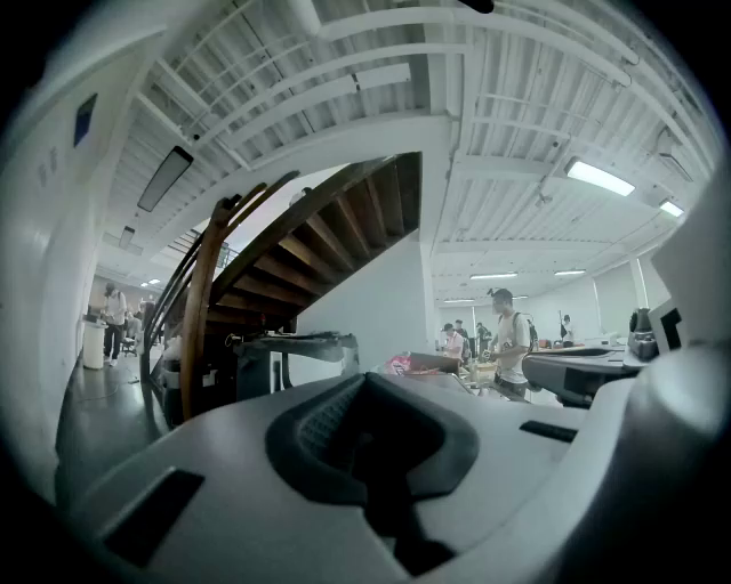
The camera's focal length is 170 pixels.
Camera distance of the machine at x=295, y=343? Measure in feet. Approximately 3.3 ft.
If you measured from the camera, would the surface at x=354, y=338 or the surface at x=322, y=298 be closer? The surface at x=354, y=338.
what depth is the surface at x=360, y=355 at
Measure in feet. Approximately 7.4 ft.
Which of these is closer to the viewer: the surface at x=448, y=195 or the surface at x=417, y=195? The surface at x=448, y=195.
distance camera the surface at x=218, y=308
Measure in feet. Approximately 5.0 ft.
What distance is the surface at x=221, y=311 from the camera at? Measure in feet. Approximately 5.1 ft.
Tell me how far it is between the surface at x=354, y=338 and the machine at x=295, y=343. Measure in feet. Approximately 3.4 ft.
